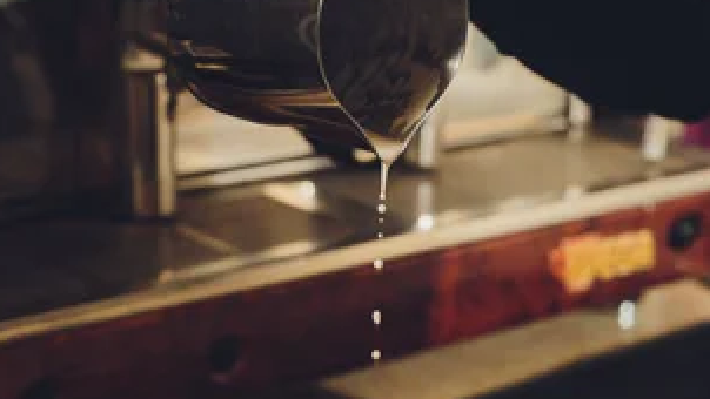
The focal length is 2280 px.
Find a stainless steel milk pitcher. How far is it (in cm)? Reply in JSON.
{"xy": [320, 24], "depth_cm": 88.8}
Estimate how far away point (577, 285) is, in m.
1.344
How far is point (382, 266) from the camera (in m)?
1.237
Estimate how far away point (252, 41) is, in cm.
92.0
